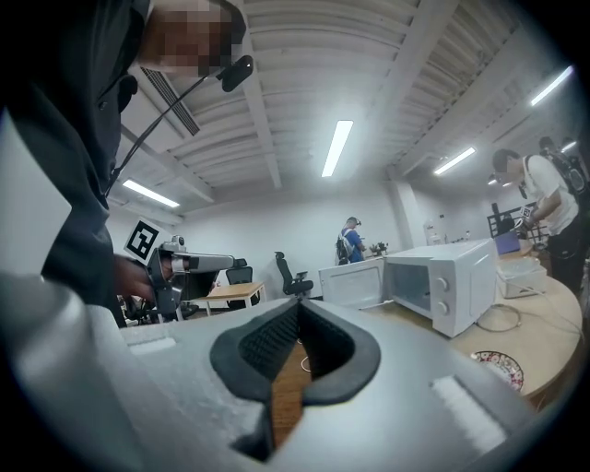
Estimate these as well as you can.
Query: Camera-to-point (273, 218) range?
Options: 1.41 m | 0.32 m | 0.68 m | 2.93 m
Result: 2.93 m
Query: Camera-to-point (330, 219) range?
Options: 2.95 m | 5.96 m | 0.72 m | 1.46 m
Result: 2.95 m
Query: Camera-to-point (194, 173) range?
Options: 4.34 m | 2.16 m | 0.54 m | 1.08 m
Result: 2.16 m
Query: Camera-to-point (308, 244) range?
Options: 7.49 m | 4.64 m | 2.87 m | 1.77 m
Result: 2.87 m
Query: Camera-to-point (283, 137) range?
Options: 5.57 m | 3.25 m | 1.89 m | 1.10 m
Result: 1.89 m
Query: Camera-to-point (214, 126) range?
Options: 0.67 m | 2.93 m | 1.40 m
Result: 1.40 m
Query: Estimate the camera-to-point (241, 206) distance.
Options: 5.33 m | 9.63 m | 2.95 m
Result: 2.95 m
